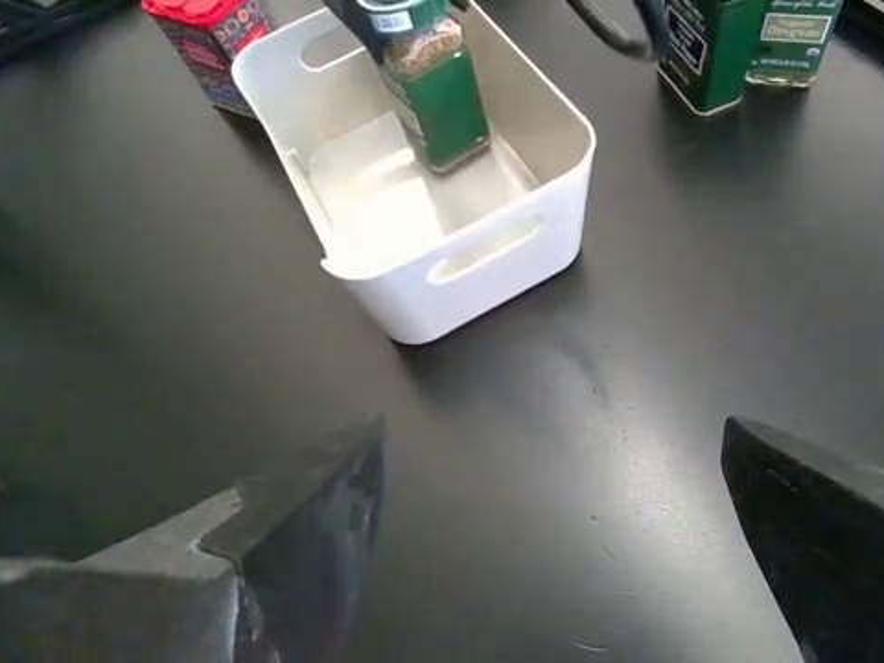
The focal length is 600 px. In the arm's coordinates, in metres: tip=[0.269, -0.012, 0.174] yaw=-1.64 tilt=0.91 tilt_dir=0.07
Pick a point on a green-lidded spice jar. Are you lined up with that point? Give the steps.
Green-lidded spice jar: pixel (713, 26)
Where the gripper would land if it went straight down: (596, 579)
Gap right in the picture ≈ 0.087 m
Gap up in the picture ≈ 0.272 m
Picture right, in the arm's axes = (cos(yaw), sin(yaw)) = (cos(-1.64), sin(-1.64)) = (-0.069, -0.998)
Picture up, in the arm's axes = (-sin(yaw), cos(yaw)) = (0.998, -0.069)
Move = gap right · picture right + gap up · picture up = 0.087 · (-0.069, -0.998) + 0.272 · (0.998, -0.069) = (0.265, -0.106) m
Goal = tip + move = (0.269, -0.012) + (0.265, -0.106) = (0.534, -0.118) m
Length of the move = √(0.265² + (-0.106)²) = 0.285 m
Lined up (within 0.02 m)? 0.285 ≥ 0.02, so no
